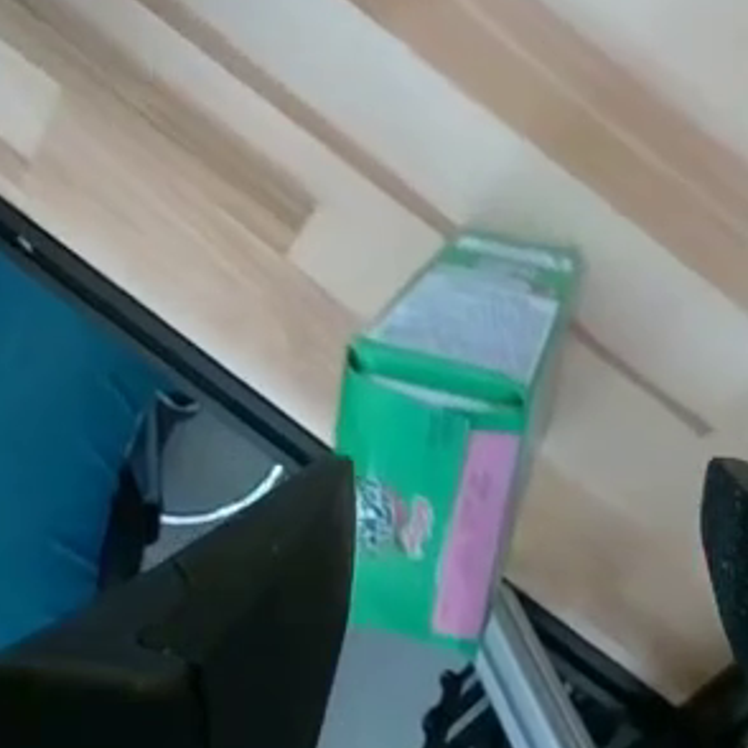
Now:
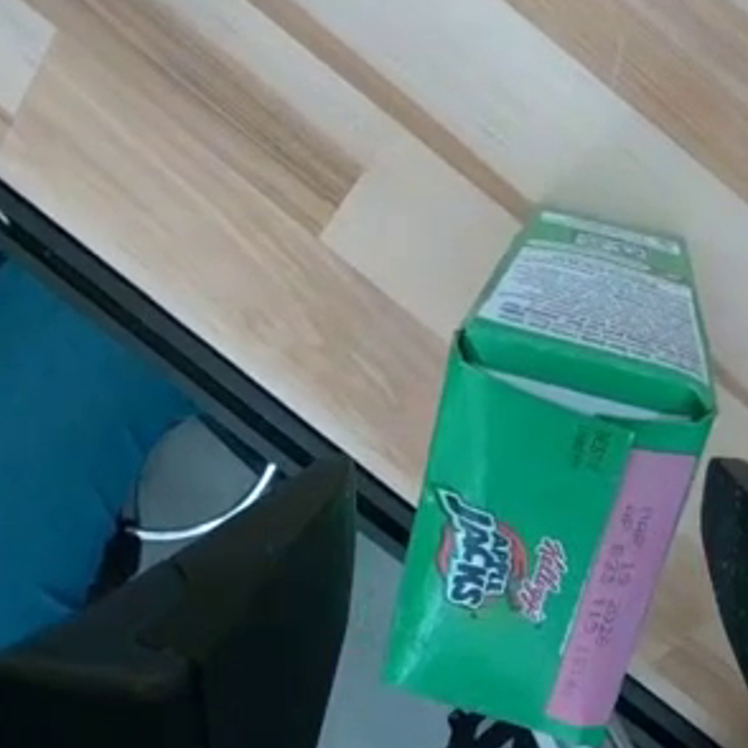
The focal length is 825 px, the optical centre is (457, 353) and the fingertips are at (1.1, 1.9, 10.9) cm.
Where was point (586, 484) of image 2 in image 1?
[441, 457]
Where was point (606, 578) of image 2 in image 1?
[463, 525]
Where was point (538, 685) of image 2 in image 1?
[425, 608]
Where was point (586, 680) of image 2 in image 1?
[456, 602]
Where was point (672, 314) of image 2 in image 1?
[530, 326]
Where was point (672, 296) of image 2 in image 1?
[537, 311]
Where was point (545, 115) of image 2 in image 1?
[465, 154]
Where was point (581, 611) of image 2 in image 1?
[447, 550]
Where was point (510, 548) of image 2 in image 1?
[392, 504]
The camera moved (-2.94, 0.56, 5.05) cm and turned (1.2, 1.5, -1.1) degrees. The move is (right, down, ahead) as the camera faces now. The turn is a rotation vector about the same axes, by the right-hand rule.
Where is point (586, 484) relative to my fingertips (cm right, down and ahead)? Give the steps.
Match in image 1: (441, 457)
Lens distortion: small
With the camera's turn undone = (441, 457) rotated by (-1.2, -1.5, 1.1) degrees = (417, 474)
Disparity in x = 417 - 586 = -169 px
Pixels from centre = 417 - 457 = -40 px
Depth = (focal length * move right - pixels from centre * move ahead) / disparity = (825 * (-2.94) - (-40) * 5.05) / (-169) = (-2425.5 - (-202)) / (-169) = -2223.5 / (-169) = 13.2 cm
Right of the camera = (x - centre x) * depth / focal length = (586 - 457) * 13.2 / 825 = 2.1 cm
Down from the camera = (y - centre y) * depth / focal length = (484 - 353) * 13.2 / 825 = 2.1 cm
From the fingertips = (right, down, depth) - fingertips = (2.1, 2.1, 13.2) - (1.1, 1.9, 10.9) = (1.0, 0.2, 2.3) cm
If I closed now, would that point be between the fingertips? no
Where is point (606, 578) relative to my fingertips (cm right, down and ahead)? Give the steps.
Match in image 1: (463, 525)
Lens distortion: small
With the camera's turn undone = (463, 525) rotated by (-1.2, -1.5, 1.1) degrees = (438, 543)
Disparity in x = 438 - 606 = -168 px
Pixels from centre = 438 - 457 = -19 px
Depth = (focal length * move right - pixels from centre * move ahead) / disparity = (825 * (-2.94) - (-19) * 5.05) / (-168) = (-2425.5 - (-95.95)) / (-168) = -2329.55 / (-168) = 13.9 cm
Right of the camera = (x - centre x) * depth / focal length = (606 - 457) * 13.9 / 825 = 2.5 cm
Down from the camera = (y - centre y) * depth / focal length = (578 - 353) * 13.9 / 825 = 3.8 cm
From the fingertips = (right, down, depth) - fingertips = (2.5, 3.8, 13.9) - (1.1, 1.9, 10.9) = (1.4, 1.9, 3.0) cm
If I closed now, would that point be between the fingertips? no
